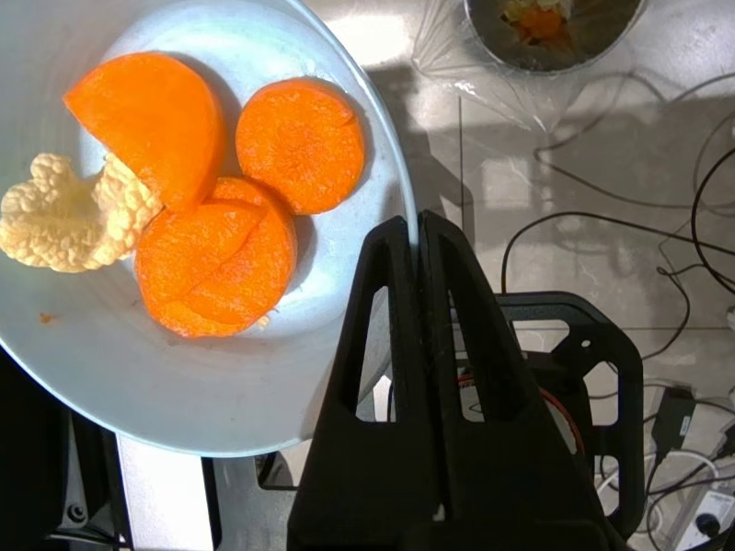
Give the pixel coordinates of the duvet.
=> I can't tell, because I don't see any duvet.
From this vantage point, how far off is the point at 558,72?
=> Estimated at 694 mm.
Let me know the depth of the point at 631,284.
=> Estimated at 1049 mm.
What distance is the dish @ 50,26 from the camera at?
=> The dish @ 50,26 sits about 134 mm away.
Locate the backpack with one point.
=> I don't see the backpack anywhere in the frame.
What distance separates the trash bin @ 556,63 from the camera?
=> 726 mm from the camera.
